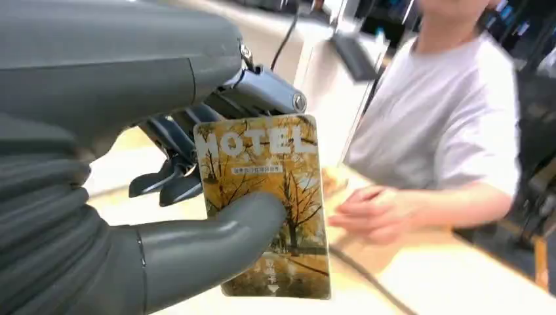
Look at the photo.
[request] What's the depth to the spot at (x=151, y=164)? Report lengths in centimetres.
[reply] Close to 44.0 centimetres.
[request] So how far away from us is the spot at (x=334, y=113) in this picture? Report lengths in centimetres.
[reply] Around 44.2 centimetres.
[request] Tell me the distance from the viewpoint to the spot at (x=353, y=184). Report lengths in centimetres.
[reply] Depth: 52.7 centimetres.
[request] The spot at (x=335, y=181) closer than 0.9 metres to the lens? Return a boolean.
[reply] true
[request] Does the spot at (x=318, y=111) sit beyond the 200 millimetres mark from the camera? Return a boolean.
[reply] true
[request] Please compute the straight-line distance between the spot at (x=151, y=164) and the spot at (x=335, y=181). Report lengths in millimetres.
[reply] About 307 millimetres apart.
